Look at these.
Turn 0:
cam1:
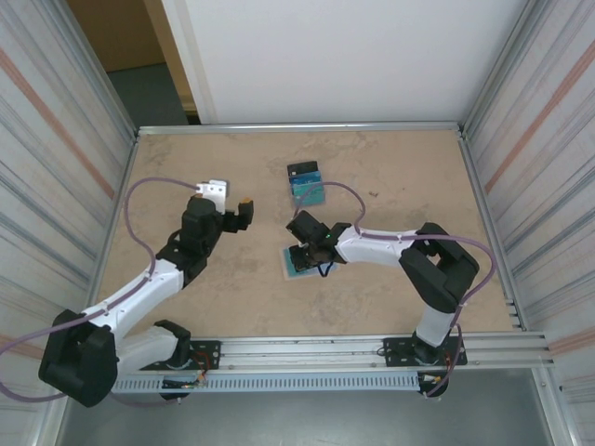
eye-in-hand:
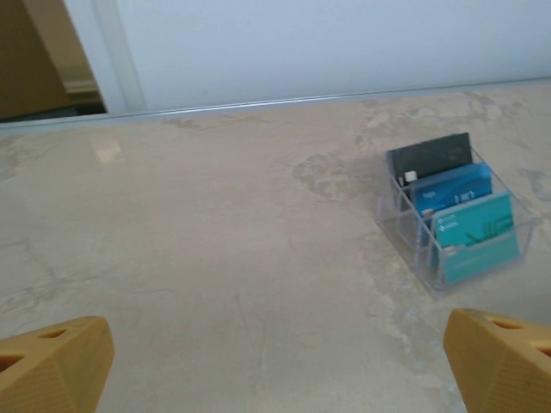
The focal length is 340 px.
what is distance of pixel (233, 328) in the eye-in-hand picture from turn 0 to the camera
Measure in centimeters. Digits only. 27.4
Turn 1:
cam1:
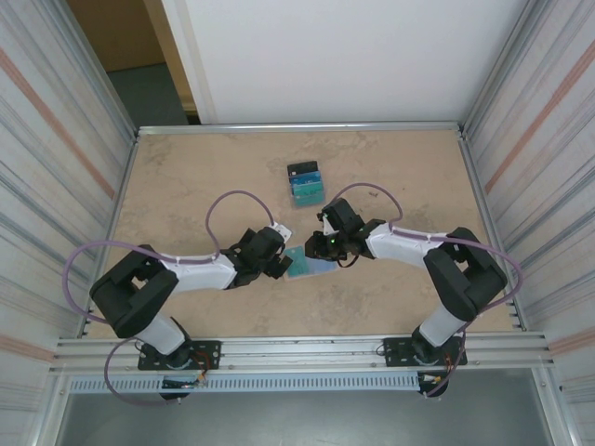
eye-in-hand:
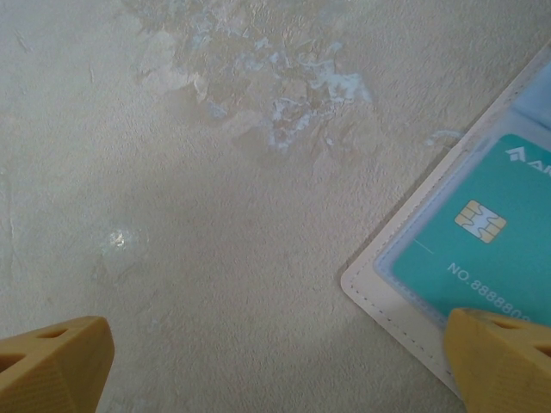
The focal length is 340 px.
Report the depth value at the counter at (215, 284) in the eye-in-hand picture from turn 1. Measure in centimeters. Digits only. 12.4
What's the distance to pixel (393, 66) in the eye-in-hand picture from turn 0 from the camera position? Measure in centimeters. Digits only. 59.4
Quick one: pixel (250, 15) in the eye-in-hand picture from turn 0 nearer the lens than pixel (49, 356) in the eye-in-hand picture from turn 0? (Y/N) N
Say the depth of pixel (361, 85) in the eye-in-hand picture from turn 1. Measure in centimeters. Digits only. 12.4
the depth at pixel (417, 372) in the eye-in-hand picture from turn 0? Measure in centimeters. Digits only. 25.2
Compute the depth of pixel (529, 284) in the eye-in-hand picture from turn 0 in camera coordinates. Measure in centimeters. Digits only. 30.2
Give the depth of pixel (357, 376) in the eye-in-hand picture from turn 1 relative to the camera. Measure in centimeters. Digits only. 10.3
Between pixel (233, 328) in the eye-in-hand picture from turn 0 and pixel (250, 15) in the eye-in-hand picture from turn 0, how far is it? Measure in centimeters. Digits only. 44.1
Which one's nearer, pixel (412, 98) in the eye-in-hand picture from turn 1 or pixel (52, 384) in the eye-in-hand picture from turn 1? pixel (52, 384) in the eye-in-hand picture from turn 1
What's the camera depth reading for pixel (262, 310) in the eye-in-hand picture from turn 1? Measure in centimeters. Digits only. 11.6
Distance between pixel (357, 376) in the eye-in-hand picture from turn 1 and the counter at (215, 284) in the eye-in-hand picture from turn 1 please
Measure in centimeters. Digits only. 5.7
